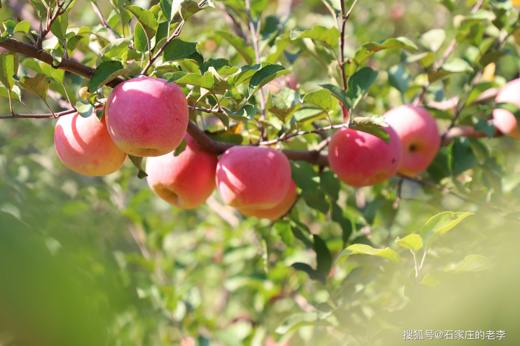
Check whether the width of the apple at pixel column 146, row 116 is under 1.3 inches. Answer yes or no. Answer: No.
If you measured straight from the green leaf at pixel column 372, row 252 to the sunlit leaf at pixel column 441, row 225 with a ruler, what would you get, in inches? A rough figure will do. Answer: I'd say 3 inches.
